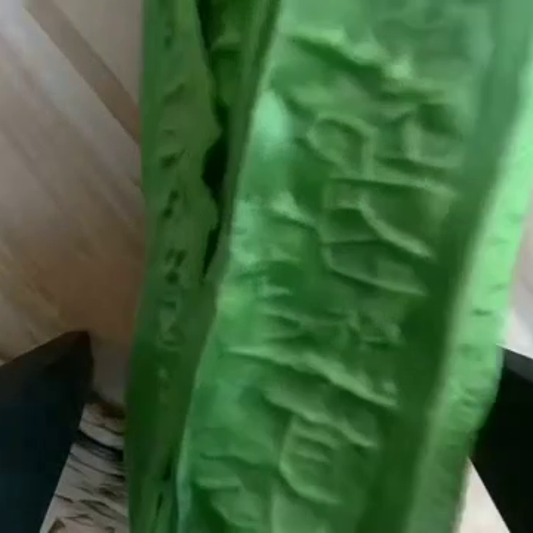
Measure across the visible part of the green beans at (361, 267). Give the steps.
Actual size ≈ 5.7 cm
Edge pixels: (147, 257), (511, 274)
Size in pixels = √((511 - 147)² + (274 - 257)²) = 364 px
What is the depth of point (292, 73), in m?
0.062
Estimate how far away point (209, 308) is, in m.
0.069
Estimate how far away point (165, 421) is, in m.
0.077
